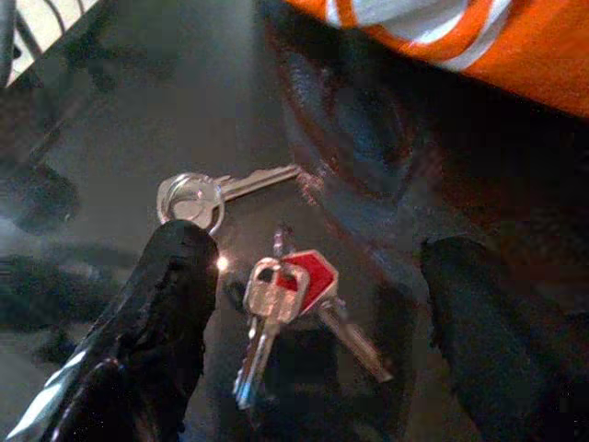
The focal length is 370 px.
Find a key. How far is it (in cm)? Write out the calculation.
Location: (272, 304)
Edges: (238, 404), (285, 263)
Apparent size = sqrt((285 - 238)^2 + (404 - 263)^2) = 149 px
True size: about 4.9 cm
Distance = focal length * true size / apparent size = 370 * 4.9 / 149 = 12.2 cm
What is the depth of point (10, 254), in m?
0.151
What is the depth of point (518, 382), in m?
0.065
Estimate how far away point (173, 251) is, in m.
0.080
